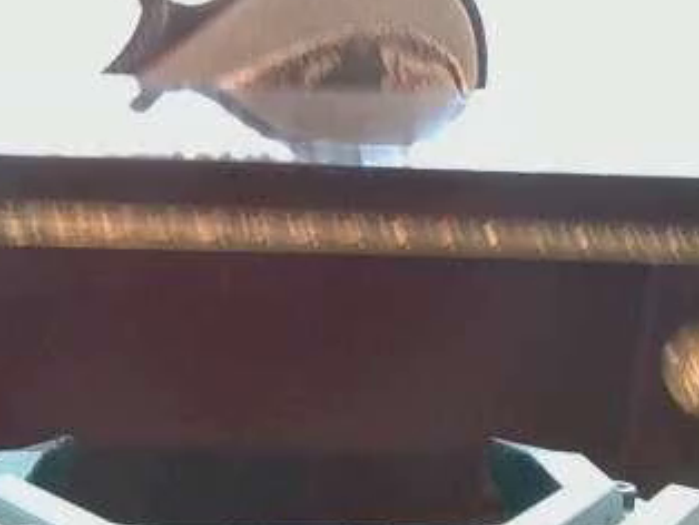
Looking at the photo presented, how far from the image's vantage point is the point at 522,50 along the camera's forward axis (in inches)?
83.81

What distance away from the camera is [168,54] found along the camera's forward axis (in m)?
1.962

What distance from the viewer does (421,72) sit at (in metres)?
1.781

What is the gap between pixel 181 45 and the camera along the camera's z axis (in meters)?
1.959

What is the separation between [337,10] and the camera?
1.936 metres

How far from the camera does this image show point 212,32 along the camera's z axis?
1.951 metres

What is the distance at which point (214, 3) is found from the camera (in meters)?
1.963

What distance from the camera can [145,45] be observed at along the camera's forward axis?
77.24 inches
